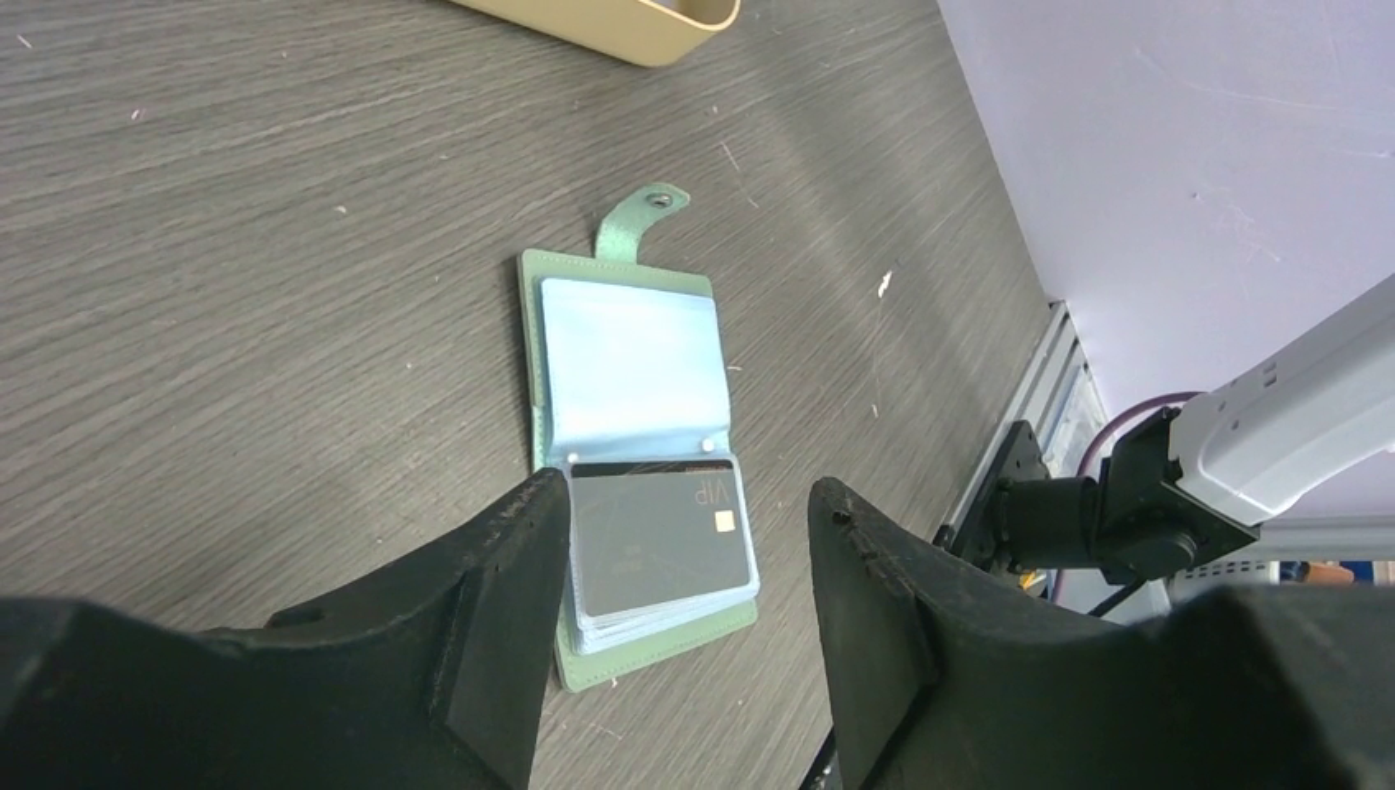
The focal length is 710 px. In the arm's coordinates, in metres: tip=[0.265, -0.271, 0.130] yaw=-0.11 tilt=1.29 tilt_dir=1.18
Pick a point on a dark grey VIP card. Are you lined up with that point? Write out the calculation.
Dark grey VIP card: pixel (660, 535)
Going straight down, the gripper lands at: (441, 532)
Gap right in the image ≈ 0.082 m
Gap up in the image ≈ 0.005 m
Image right, in the arm's axes = (cos(yaw), sin(yaw)) = (cos(-0.11), sin(-0.11)) = (0.994, -0.110)
Image up, in the arm's axes = (-sin(yaw), cos(yaw)) = (0.110, 0.994)
Move = gap right × image right + gap up × image up = 0.082 × (0.994, -0.110) + 0.005 × (0.110, 0.994) = (0.082, -0.004) m
Goal = tip + move = (0.265, -0.271) + (0.082, -0.004) = (0.347, -0.275) m
Length of the move = √(0.082² + (-0.004)²) = 0.082 m
Lined up (within 0.02 m)? 0.082 ≥ 0.02, so no
